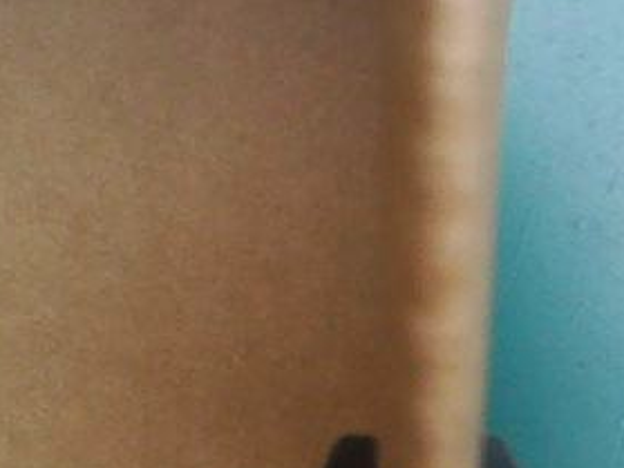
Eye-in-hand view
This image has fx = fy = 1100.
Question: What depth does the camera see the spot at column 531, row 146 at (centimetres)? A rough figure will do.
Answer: 29 centimeters

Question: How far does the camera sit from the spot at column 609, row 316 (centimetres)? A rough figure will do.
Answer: 29 centimeters

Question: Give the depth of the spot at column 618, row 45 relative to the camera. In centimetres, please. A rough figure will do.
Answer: 29 centimeters

